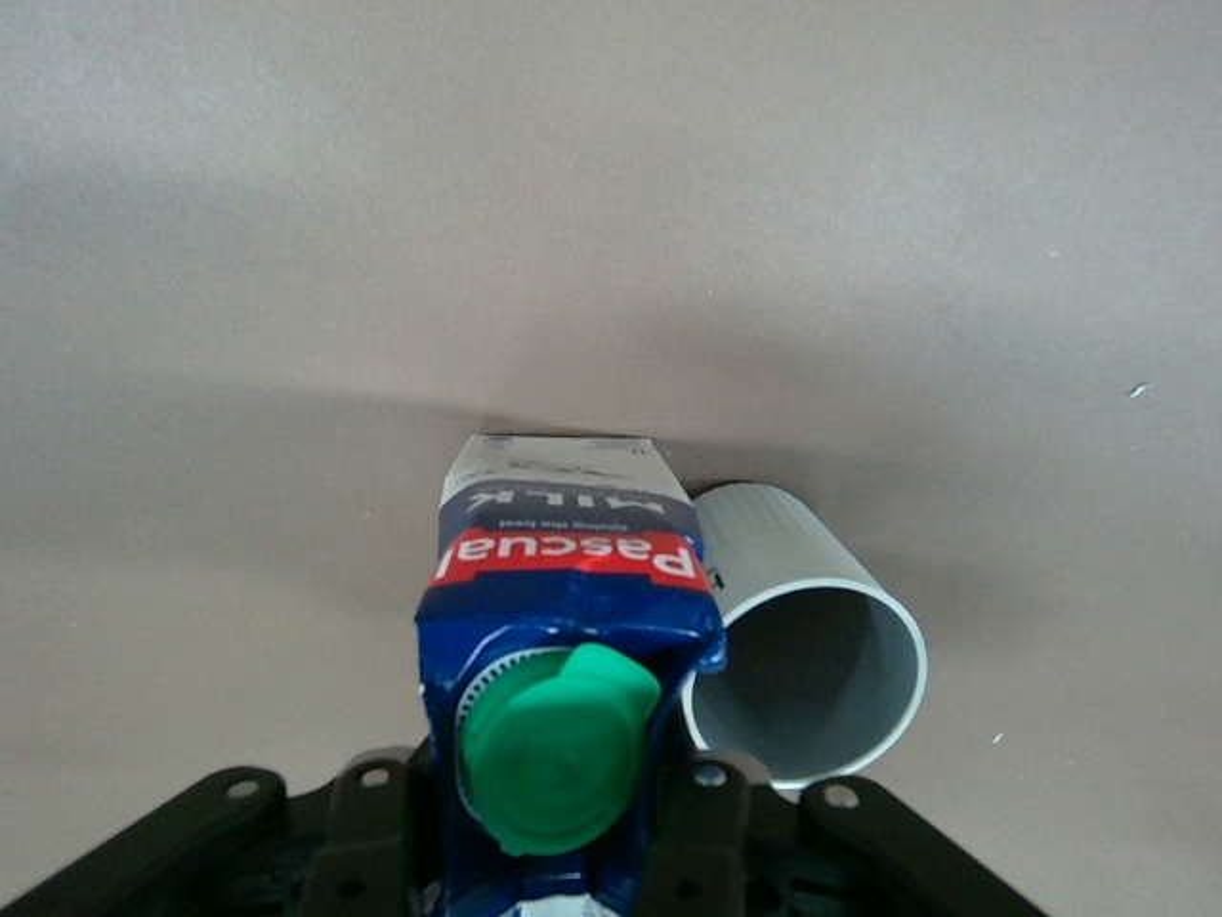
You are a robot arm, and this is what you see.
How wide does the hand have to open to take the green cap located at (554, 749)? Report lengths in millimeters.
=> about 30 mm
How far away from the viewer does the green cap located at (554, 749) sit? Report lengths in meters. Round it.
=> about 0.11 m
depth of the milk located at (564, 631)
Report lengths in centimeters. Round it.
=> about 12 cm
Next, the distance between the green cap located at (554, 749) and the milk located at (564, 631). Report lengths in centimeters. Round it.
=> about 2 cm
